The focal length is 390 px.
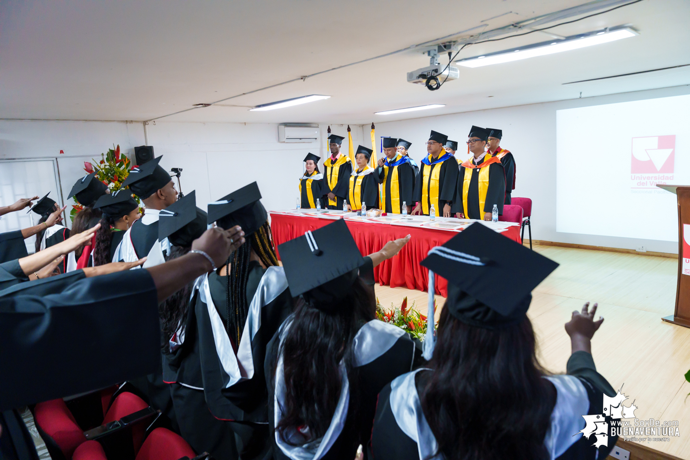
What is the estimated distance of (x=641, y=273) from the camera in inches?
205

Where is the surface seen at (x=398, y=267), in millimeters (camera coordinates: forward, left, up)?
(4965, -678, -469)

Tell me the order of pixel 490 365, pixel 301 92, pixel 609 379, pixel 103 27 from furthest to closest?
pixel 301 92 → pixel 609 379 → pixel 103 27 → pixel 490 365

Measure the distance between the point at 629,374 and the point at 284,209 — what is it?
21.1 ft

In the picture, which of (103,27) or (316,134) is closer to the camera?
(103,27)

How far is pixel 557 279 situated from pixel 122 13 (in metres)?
5.30

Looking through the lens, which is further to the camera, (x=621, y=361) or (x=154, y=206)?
(x=621, y=361)

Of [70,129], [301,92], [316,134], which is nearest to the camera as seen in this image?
[301,92]

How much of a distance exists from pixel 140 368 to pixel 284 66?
325cm

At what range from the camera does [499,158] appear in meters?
6.26

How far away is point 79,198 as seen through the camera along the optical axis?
3.13 metres

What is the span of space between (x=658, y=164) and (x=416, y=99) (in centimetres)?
376

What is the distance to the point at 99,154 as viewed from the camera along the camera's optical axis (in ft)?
21.3

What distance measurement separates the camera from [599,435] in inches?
32.6

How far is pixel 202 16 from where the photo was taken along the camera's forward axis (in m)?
2.19

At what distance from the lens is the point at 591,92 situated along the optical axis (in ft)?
19.6

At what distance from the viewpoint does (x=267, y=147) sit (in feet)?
29.1

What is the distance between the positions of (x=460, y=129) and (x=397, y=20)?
6.22m

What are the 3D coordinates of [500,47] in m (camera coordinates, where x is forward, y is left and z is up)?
(3.26, -1.30, 1.52)

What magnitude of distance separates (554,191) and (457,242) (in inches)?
277

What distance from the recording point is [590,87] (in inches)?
215

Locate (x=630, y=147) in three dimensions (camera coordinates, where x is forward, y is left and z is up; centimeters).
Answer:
(609, -443, 128)

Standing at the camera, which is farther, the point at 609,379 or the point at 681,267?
the point at 681,267
